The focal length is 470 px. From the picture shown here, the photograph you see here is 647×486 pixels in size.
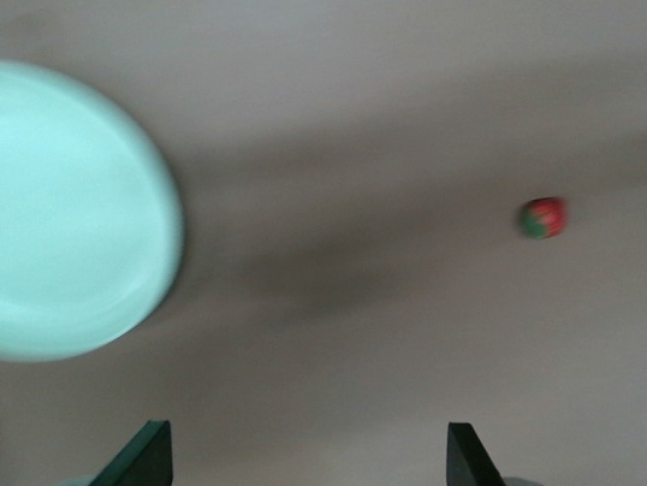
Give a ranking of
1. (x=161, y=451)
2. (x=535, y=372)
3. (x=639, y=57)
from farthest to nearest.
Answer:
(x=535, y=372) → (x=639, y=57) → (x=161, y=451)

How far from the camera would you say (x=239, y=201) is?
1.131ft

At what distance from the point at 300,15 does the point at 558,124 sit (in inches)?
8.07

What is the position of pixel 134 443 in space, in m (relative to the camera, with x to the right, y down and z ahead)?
(-0.054, 0.057, 0.132)

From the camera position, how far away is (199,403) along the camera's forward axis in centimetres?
40.1

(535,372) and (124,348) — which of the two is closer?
(124,348)

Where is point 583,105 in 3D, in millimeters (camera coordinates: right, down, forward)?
(195, -103, 342)

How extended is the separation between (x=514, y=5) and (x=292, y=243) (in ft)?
0.748

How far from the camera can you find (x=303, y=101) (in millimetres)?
325

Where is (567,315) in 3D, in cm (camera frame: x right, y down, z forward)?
(21.7, 6.5, 40.5)

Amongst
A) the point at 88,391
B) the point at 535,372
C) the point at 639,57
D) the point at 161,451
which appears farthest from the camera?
the point at 535,372

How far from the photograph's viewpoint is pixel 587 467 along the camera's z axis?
0.466 metres

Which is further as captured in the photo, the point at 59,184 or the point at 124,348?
the point at 124,348

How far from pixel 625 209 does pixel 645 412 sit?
22.2cm

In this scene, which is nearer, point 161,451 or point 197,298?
point 161,451

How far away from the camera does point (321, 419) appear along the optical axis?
1.372ft

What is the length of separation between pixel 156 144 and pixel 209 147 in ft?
0.117

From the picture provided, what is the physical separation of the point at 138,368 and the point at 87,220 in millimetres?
130

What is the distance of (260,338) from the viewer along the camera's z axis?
0.385m

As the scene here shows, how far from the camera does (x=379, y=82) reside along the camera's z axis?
0.325m

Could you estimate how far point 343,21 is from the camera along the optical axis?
0.310 m

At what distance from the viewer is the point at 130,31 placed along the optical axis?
302 millimetres

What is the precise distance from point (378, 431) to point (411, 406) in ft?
0.133
